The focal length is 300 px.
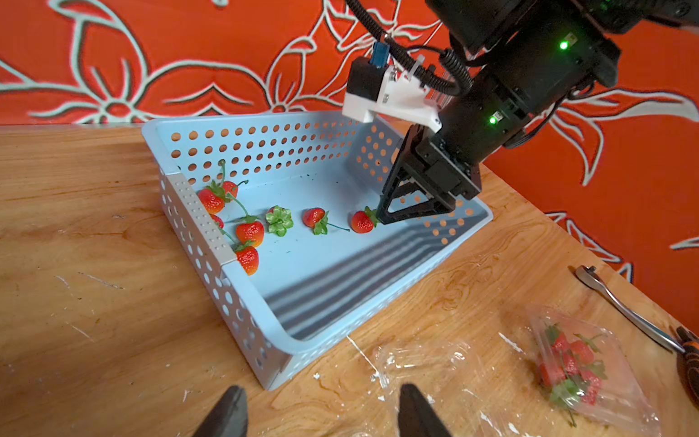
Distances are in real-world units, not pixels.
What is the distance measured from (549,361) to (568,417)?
0.155ft

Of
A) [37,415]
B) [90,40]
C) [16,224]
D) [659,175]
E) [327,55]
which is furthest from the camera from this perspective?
[659,175]

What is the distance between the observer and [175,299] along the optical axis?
224 millimetres

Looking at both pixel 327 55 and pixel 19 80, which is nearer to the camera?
pixel 19 80

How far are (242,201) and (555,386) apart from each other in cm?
34.6

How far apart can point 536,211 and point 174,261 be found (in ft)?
2.064

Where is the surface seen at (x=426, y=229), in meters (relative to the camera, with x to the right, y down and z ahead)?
(0.096, 0.014, 0.396)

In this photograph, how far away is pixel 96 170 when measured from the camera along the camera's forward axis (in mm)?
275

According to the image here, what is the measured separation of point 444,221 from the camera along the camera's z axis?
379 millimetres

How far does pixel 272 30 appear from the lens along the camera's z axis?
41.6cm

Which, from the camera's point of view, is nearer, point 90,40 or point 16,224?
point 16,224

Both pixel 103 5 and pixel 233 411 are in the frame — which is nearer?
pixel 233 411

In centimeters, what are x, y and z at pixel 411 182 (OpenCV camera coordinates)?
(6.1, -3.4, 31.7)

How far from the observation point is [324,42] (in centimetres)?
48.3

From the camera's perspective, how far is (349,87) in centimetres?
29.3

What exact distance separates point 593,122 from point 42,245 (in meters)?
0.813

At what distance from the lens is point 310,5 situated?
17.00 inches

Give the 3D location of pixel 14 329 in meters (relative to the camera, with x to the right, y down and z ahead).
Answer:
(-0.209, 0.065, 0.170)

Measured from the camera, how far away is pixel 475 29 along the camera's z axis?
237mm

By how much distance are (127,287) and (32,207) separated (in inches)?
4.22

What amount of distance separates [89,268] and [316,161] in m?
0.263

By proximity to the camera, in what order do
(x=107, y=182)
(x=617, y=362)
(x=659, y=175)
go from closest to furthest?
1. (x=107, y=182)
2. (x=617, y=362)
3. (x=659, y=175)

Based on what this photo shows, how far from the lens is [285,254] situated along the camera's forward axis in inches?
11.65
